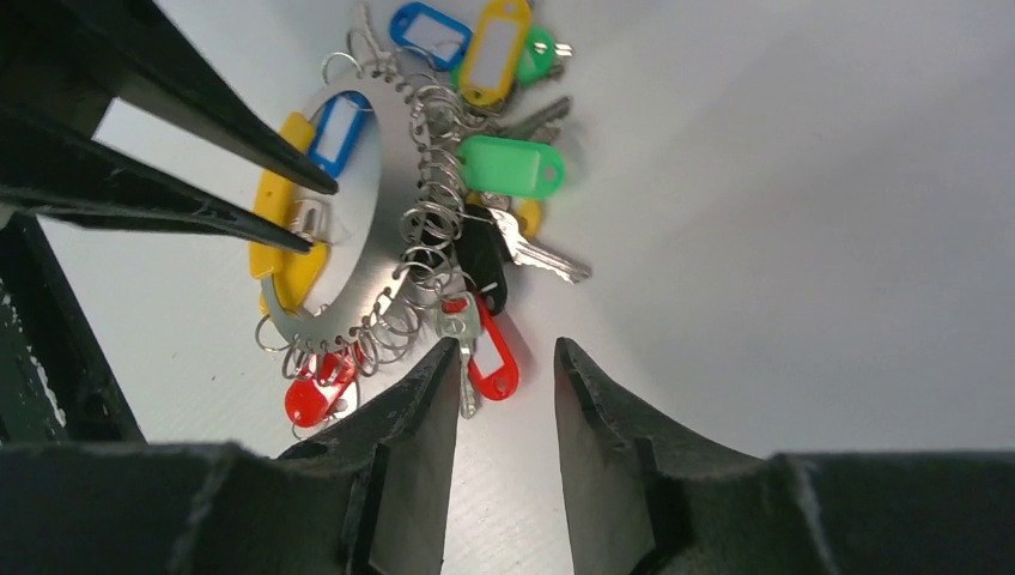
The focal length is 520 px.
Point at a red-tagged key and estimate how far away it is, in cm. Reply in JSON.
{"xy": [311, 398], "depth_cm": 23.4}
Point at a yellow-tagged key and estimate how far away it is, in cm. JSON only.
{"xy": [484, 80], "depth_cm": 21.8}
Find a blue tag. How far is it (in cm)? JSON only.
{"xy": [344, 116], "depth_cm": 24.0}
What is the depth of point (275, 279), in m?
0.242
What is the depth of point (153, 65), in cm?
13.5
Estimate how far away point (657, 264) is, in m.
0.202
